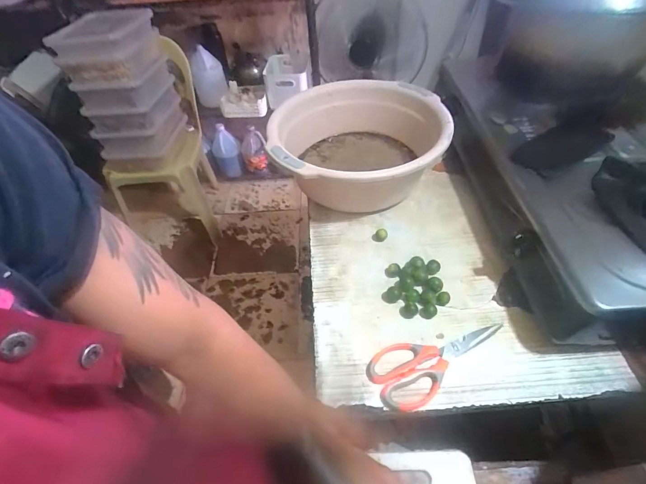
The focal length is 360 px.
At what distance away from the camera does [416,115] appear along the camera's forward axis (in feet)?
2.50

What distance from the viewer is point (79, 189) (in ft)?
0.72

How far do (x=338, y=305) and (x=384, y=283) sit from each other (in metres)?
0.09

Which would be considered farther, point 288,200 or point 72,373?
point 288,200

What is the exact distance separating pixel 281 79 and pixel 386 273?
51.80 inches

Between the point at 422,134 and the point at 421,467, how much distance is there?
0.60 metres

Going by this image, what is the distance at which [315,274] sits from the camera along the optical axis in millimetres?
616

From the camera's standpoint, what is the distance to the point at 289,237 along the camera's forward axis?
1778 mm

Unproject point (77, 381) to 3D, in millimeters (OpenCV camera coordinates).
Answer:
(-133, 75, 196)

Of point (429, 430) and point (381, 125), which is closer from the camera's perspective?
point (429, 430)

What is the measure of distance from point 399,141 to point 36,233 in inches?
28.37

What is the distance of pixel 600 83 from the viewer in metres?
0.65

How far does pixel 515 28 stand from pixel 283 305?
1240mm

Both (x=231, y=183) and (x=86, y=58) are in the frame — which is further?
(x=231, y=183)

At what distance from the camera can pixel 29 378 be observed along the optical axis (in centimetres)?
17.0

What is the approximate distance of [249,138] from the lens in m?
1.93

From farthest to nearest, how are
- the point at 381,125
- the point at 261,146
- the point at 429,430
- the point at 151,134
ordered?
the point at 261,146
the point at 151,134
the point at 381,125
the point at 429,430

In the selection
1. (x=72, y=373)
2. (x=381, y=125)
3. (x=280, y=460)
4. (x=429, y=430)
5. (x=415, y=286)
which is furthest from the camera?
(x=381, y=125)

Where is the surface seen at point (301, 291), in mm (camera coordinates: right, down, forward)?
(-91, 215, 1576)

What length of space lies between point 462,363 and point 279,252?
137.4 centimetres

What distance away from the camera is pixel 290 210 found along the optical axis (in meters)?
1.96

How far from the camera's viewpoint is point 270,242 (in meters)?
1.82

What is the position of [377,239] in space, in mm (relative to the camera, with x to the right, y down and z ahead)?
(100, -5, 663)
